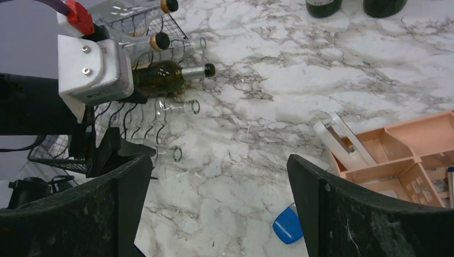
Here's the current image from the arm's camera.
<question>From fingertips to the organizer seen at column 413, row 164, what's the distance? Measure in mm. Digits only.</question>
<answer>248</answer>
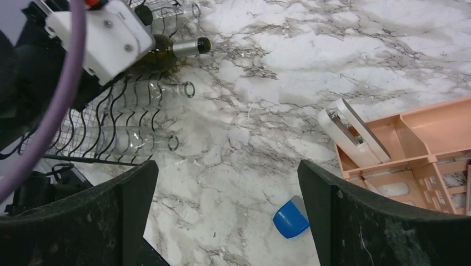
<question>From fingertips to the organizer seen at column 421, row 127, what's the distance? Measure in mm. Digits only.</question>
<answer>268</answer>
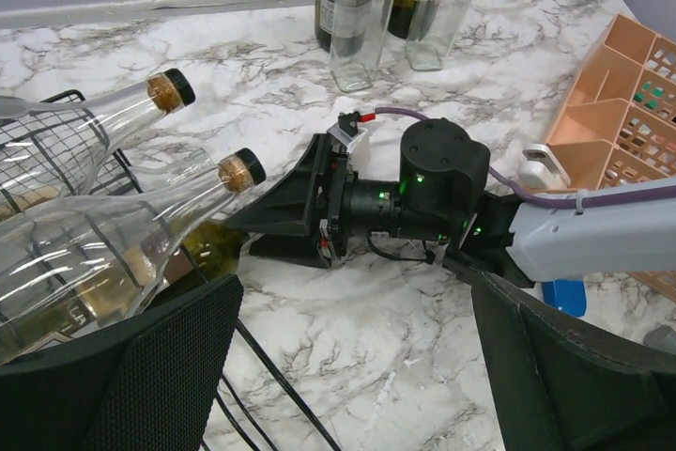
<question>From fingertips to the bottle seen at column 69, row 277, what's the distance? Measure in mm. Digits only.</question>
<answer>205</answer>
